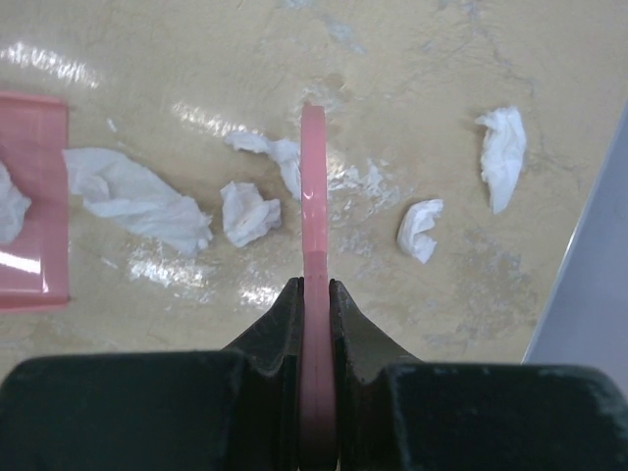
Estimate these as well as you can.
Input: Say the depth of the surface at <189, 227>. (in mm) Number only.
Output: 294
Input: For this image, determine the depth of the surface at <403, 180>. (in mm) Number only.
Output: 329
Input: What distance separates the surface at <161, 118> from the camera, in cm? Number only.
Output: 27.4
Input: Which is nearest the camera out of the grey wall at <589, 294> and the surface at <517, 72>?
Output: surface at <517, 72>
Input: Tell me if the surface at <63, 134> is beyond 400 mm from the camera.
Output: Nope
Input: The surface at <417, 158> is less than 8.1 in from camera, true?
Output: Nope
